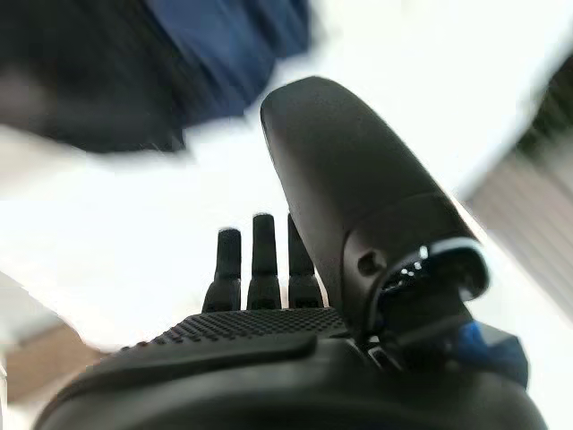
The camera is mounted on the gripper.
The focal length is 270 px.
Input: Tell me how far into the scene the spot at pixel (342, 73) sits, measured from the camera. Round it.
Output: Estimated at 60 cm.
